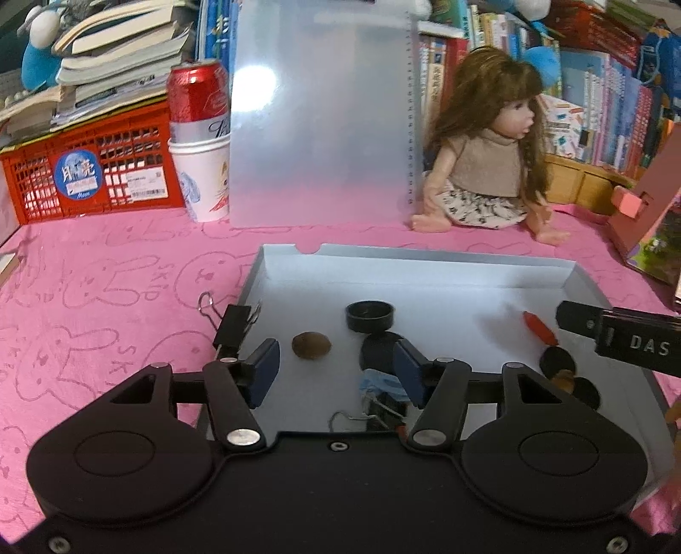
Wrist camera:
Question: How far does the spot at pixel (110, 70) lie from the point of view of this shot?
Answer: 25.5 cm

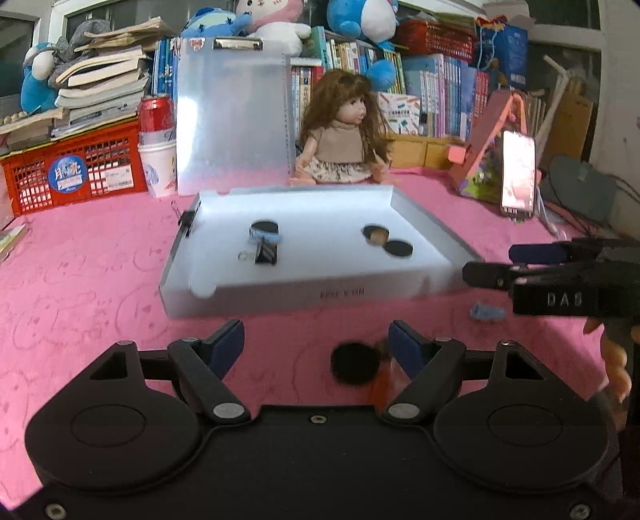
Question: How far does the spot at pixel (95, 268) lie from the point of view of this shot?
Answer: 27.9 cm

